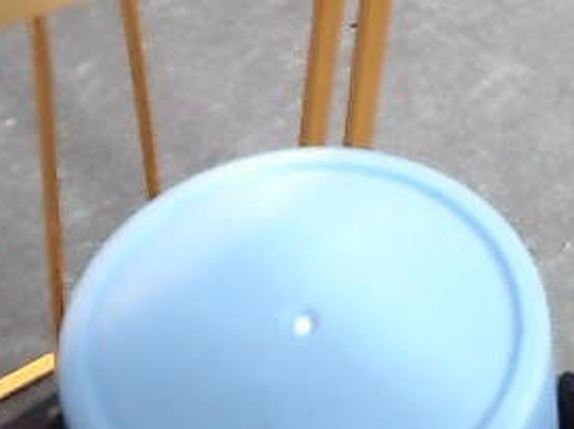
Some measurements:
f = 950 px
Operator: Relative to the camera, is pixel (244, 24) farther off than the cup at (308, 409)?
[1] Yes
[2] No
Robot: [1] Yes
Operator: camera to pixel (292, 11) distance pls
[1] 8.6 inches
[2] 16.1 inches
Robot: [2] 16.1 inches
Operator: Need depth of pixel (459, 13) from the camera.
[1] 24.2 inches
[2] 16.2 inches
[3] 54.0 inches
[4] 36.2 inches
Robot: [2] 16.2 inches
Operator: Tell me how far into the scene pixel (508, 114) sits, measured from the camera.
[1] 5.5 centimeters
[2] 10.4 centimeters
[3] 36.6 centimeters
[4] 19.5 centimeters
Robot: [3] 36.6 centimeters
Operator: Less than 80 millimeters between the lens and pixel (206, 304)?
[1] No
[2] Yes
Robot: [1] No
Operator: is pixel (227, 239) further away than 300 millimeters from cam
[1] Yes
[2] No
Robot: [2] No
